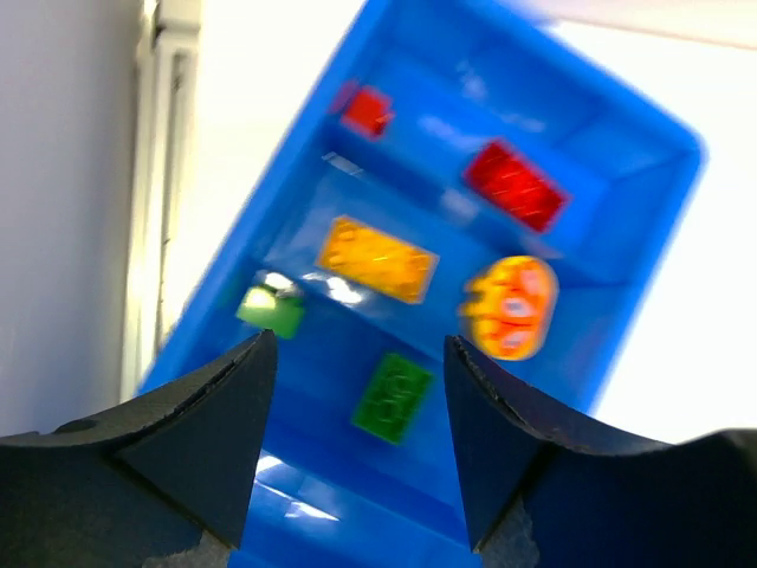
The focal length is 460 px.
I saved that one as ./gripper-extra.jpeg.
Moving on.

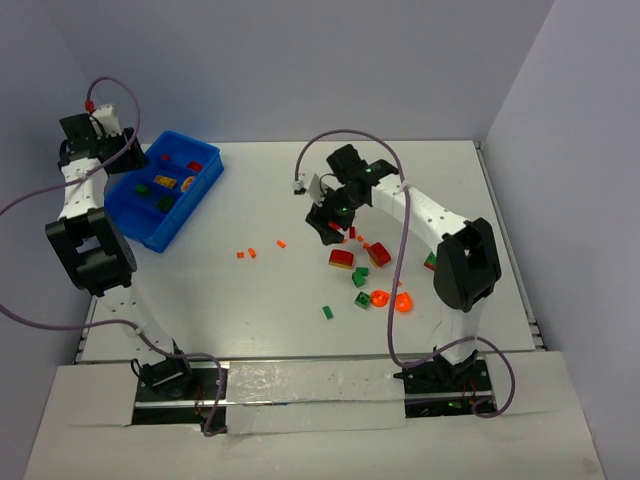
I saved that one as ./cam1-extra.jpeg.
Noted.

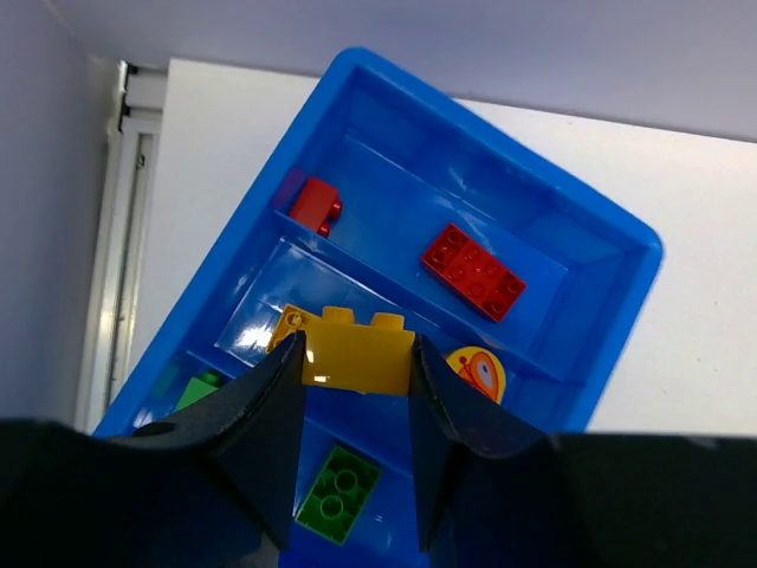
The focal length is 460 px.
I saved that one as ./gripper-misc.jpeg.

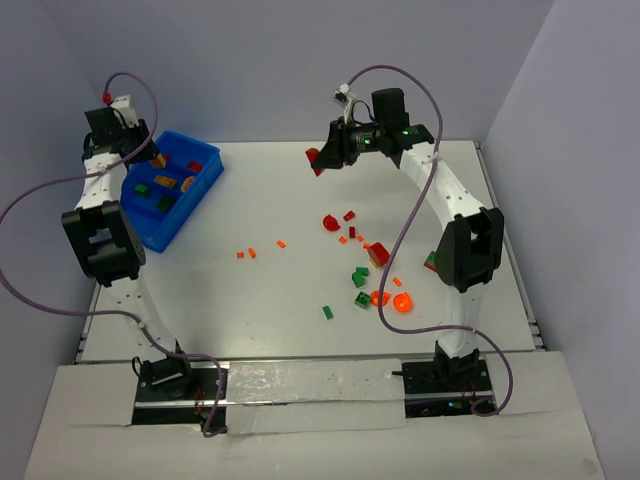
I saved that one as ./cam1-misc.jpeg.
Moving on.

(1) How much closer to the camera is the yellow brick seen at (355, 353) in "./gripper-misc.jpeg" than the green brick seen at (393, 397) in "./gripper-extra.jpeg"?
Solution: 0.144 m
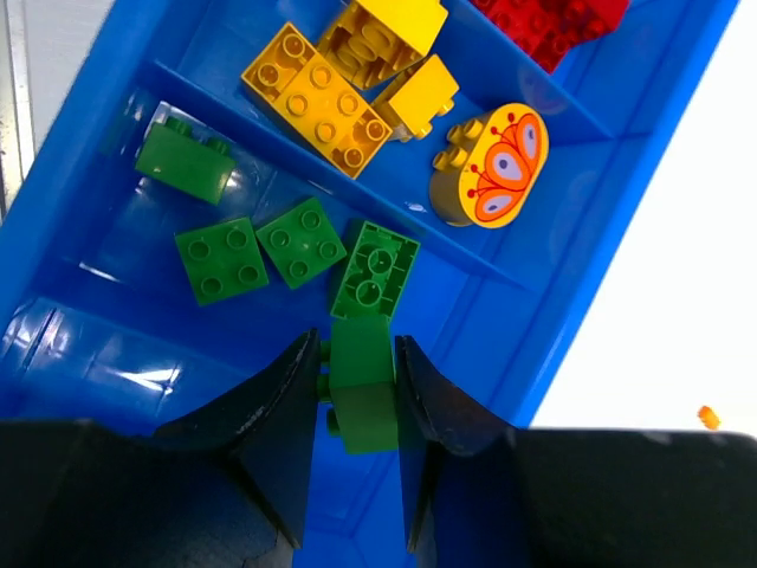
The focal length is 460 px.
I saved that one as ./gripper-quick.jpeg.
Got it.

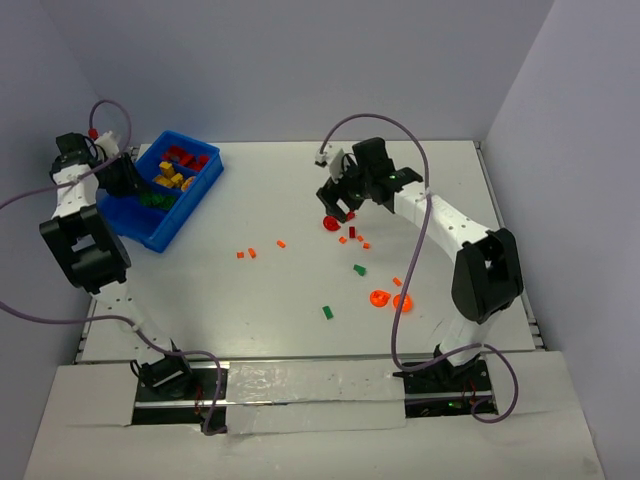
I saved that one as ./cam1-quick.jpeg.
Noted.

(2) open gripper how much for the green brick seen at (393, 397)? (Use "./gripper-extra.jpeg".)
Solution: 0.034 m
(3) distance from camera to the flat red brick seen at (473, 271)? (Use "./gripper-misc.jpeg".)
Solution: 0.290 m
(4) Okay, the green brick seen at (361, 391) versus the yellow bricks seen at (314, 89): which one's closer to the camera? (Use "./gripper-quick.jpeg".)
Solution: the green brick
